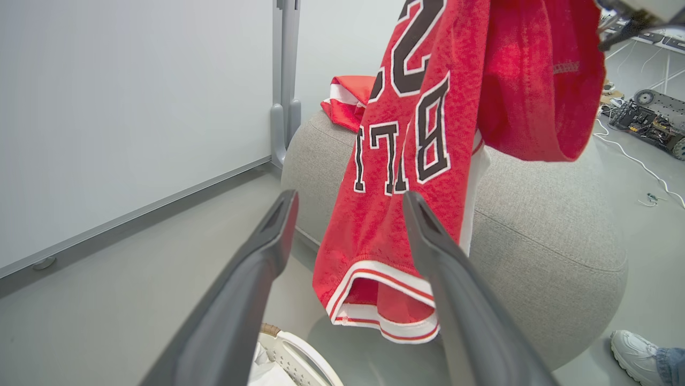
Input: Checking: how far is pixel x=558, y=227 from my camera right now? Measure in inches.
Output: Approximately 12.5 inches
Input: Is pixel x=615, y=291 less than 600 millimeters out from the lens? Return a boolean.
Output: True
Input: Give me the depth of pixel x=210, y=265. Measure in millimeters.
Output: Approximately 559 millimeters
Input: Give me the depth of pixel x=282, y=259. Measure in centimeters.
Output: Approximately 8.2 centimeters
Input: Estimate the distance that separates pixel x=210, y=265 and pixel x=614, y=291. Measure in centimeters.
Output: Approximately 67.1 centimeters
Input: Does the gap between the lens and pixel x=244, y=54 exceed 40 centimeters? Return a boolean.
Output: True
